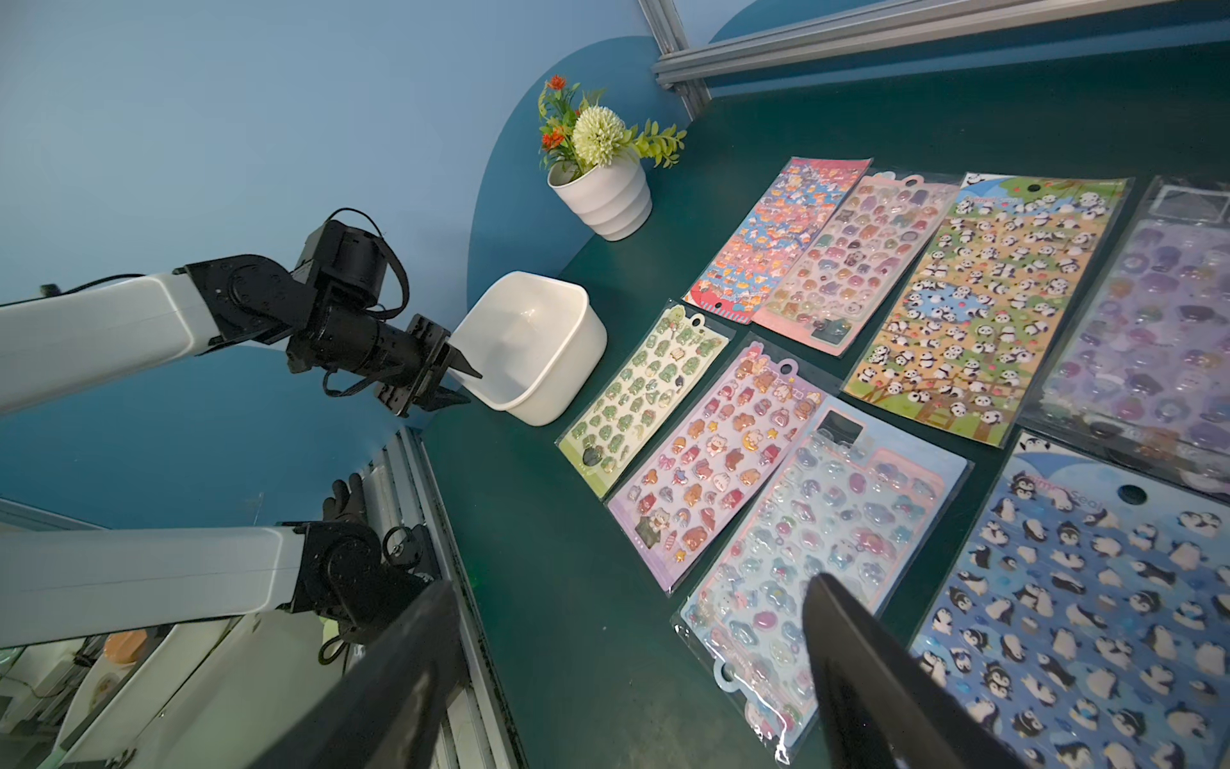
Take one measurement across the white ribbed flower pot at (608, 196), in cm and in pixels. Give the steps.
Physical size ≈ 11.5 cm
Opposite edges: (567, 204), (649, 193)
Size in pixels = √((649 - 567)² + (204 - 193)²) = 83 px
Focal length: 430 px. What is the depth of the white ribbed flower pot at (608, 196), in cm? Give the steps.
Distance = focal length · physical size / size in pixels = 430 · 11.5 / 83 = 59.6 cm
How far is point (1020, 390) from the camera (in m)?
0.276
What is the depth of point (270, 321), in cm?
34.5
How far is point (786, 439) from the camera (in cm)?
34.4
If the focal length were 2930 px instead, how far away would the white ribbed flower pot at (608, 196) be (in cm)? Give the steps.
Distance = focal length · physical size / size in pixels = 2930 · 11.5 / 83 = 406.0 cm
